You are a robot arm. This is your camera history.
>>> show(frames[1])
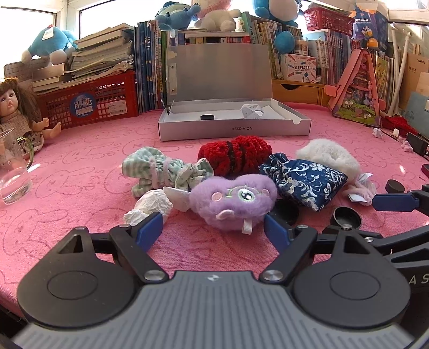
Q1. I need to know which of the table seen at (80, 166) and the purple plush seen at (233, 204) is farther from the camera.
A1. The table

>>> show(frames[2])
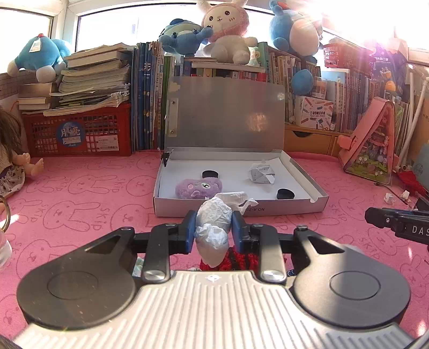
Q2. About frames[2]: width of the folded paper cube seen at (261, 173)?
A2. Approximately 5.1 cm

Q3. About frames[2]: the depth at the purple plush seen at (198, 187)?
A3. Approximately 30.9 cm

